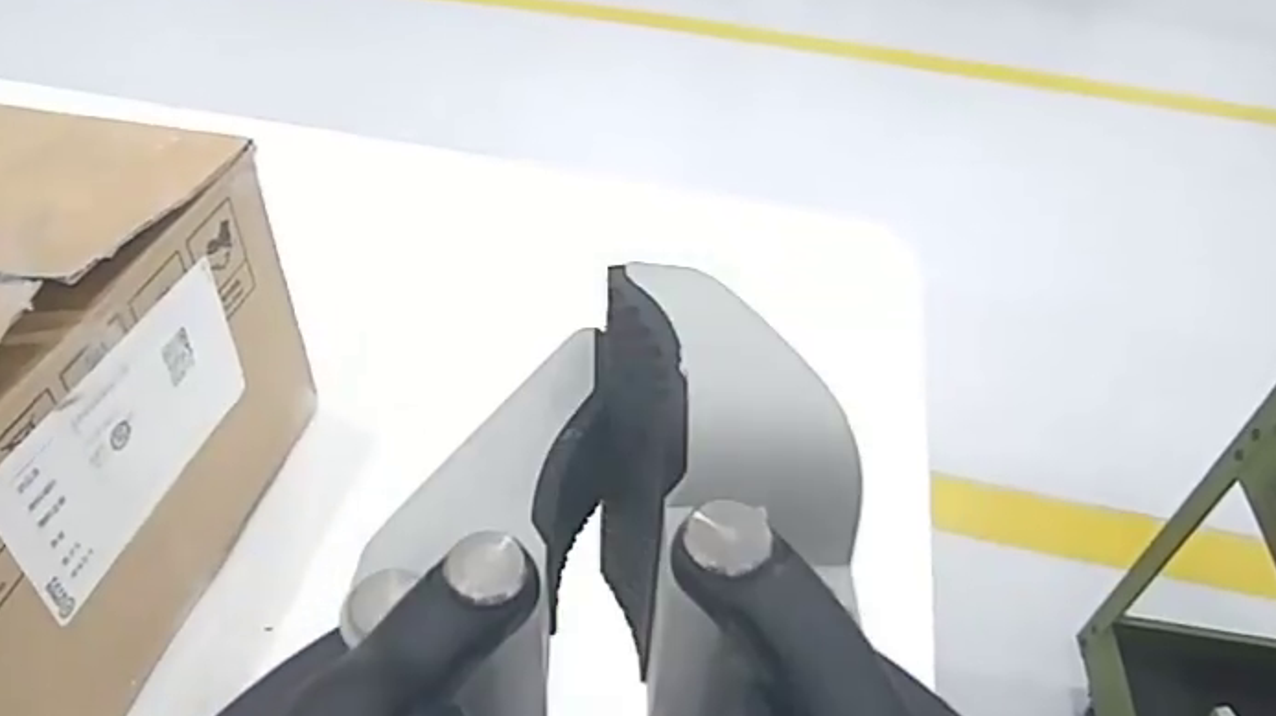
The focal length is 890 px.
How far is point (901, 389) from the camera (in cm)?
51.4
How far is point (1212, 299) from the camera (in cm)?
159.5
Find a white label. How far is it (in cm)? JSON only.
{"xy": [67, 501], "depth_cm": 30.9}
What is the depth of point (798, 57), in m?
2.222
